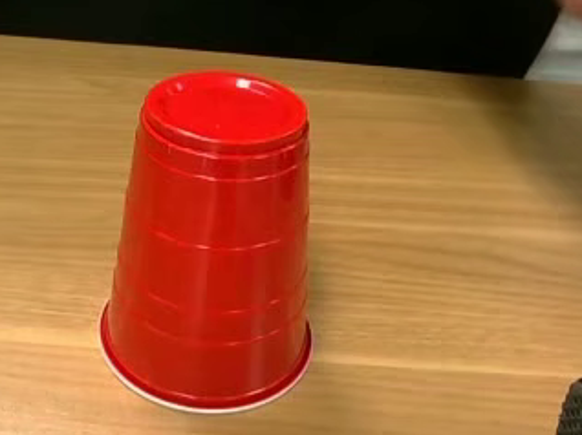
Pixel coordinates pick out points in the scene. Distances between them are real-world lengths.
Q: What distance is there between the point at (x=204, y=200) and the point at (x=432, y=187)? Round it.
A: 0.24 meters
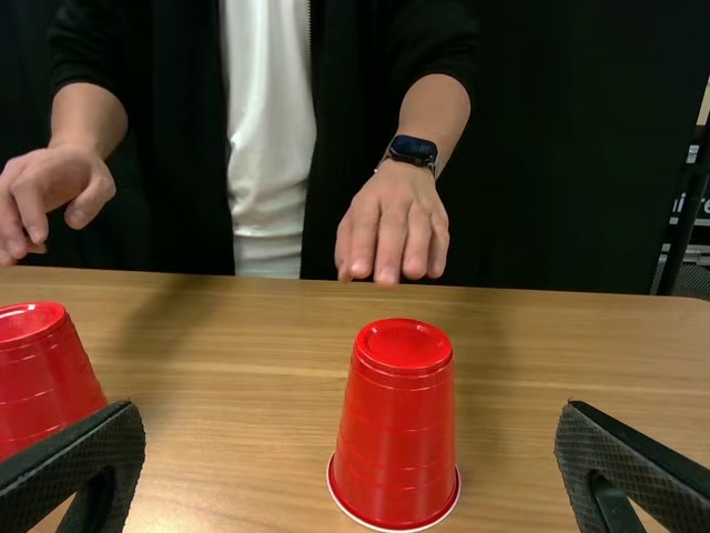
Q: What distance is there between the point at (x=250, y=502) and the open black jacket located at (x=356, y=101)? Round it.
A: 0.50 meters
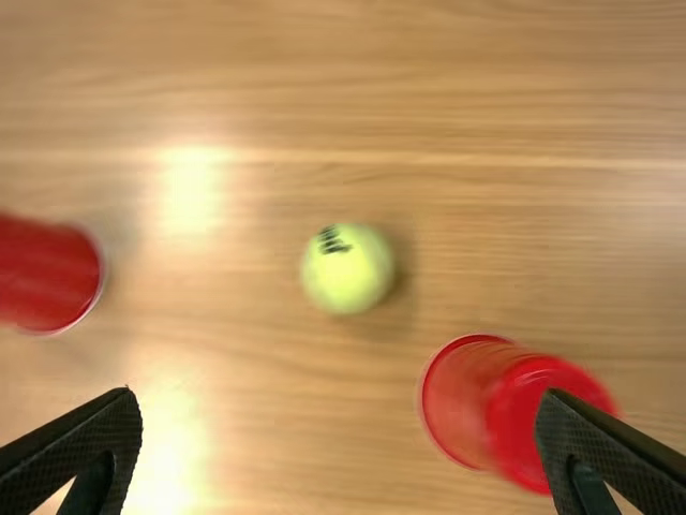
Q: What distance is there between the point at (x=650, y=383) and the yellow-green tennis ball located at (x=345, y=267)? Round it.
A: 0.24 meters
